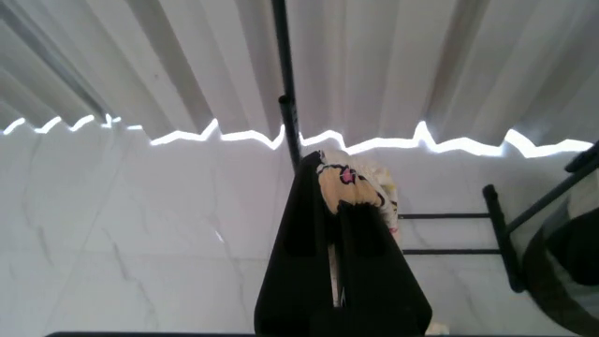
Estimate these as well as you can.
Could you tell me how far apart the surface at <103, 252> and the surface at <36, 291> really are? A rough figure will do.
10 in
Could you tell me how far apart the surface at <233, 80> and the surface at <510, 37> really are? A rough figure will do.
36 in
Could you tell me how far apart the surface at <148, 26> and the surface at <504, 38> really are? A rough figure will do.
44 in
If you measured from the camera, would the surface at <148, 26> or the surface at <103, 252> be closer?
the surface at <148, 26>
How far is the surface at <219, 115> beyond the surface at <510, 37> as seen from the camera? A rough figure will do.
15 in
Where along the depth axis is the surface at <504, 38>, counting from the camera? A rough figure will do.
36 in
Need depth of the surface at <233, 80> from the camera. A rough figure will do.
44 in
